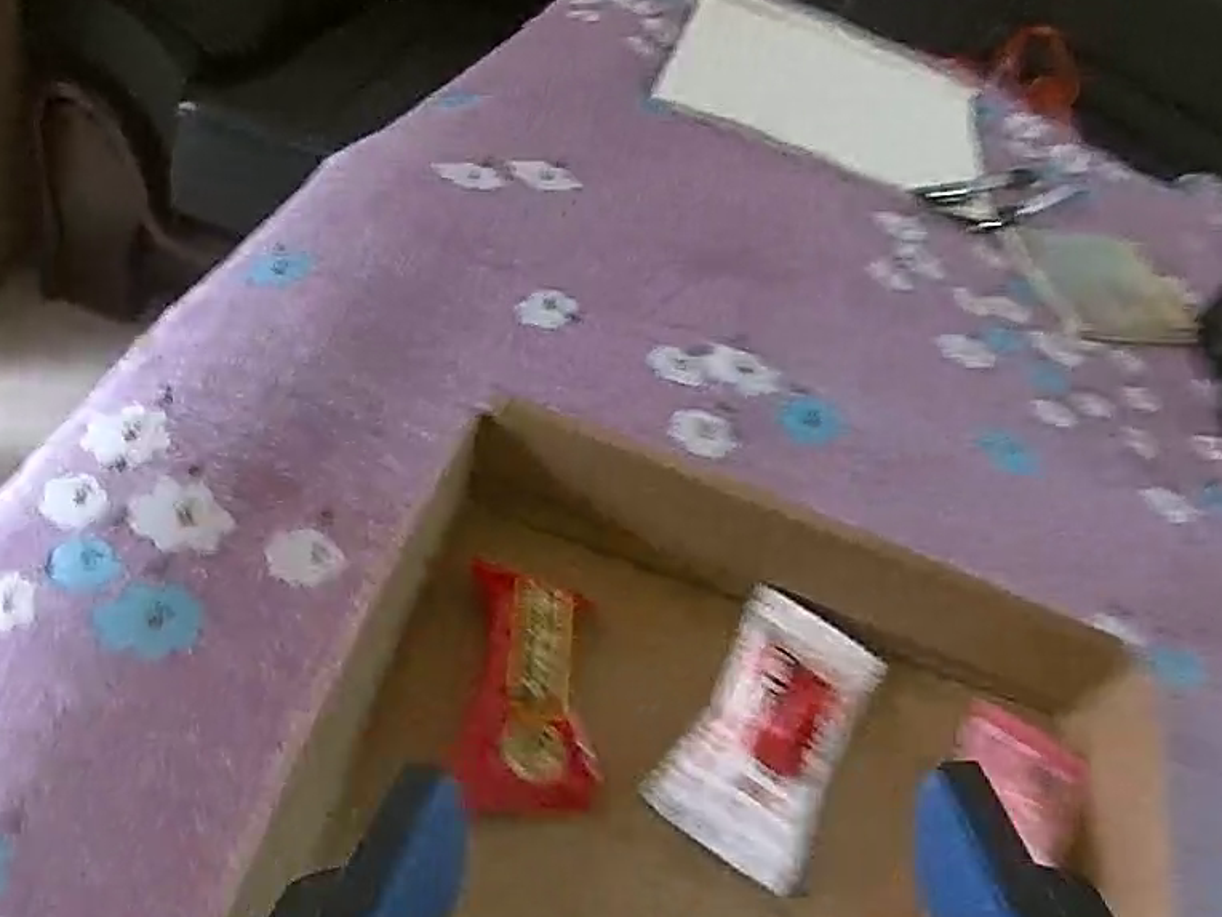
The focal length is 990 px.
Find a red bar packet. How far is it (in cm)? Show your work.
Location: (531, 684)
Edges: (523, 817), (533, 577)
Apparent size = sqrt((533 - 523)^2 + (817 - 577)^2) = 240 px
Physical size: about 5.7 cm
Depth = focal length * physical size / apparent size = 990 * 5.7 / 240 = 23.5 cm
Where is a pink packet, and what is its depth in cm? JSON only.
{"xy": [1034, 775], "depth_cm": 25.0}
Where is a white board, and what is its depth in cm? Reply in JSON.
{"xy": [818, 85], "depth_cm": 51.9}
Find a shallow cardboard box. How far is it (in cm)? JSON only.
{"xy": [782, 527], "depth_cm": 25.4}
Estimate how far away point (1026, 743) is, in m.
0.258
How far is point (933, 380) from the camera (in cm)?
37.7
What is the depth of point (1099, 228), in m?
0.527
